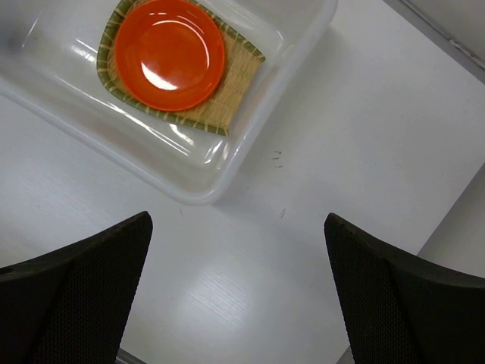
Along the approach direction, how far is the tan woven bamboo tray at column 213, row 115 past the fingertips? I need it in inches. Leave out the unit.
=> 10.4
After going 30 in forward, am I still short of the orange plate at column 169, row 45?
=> No
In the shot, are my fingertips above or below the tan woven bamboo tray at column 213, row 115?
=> Below
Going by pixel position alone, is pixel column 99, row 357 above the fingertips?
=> No
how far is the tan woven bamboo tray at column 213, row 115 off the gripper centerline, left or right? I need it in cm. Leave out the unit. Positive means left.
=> +4.8
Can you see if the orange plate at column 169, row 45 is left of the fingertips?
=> Yes
